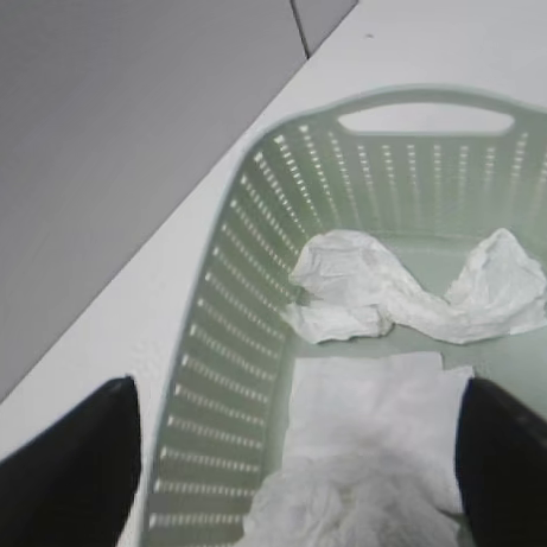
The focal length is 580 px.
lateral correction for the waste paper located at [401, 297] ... right
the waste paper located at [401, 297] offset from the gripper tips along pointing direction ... 6.5 in
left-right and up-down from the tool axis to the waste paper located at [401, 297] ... right by 2.1 in / down by 1.7 in
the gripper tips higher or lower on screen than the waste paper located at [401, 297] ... lower
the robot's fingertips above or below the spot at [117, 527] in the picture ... above
